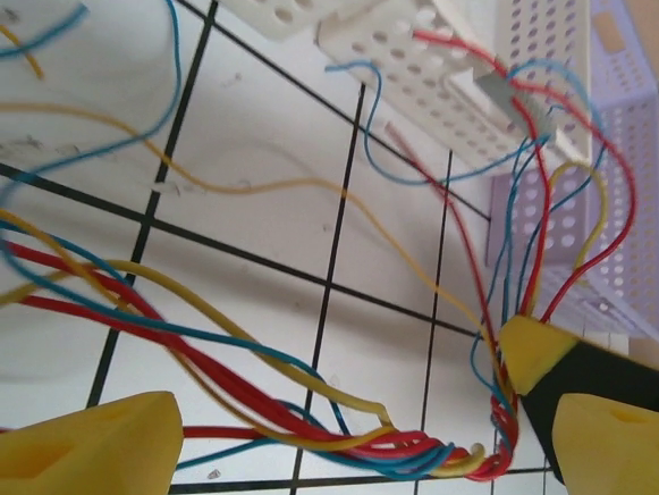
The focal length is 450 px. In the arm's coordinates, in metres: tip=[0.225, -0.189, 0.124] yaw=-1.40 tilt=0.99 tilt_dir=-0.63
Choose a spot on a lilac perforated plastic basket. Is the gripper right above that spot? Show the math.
Lilac perforated plastic basket: at (618, 299)
Where the gripper would land: (258, 394)
Offset right in the picture: about 0.328 m
Offset up in the picture: about 0.038 m
Picture right, in the arm's axes = (cos(yaw), sin(yaw)) = (cos(-1.40), sin(-1.40)) = (0.170, -0.985)
Picture up, in the arm's axes = (-sin(yaw), cos(yaw)) = (0.985, 0.170)
Move = offset right * picture right + offset up * picture up = 0.328 * (0.170, -0.985) + 0.038 * (0.985, 0.170) = (0.093, -0.317) m
New position = tip + move = (0.225, -0.189) + (0.093, -0.317) = (0.318, -0.506) m
Distance to move = sqrt(0.093^2 + (-0.317)^2) = 0.330 m
Lined up (within 0.02 m)? 0.330 >= 0.02, so no
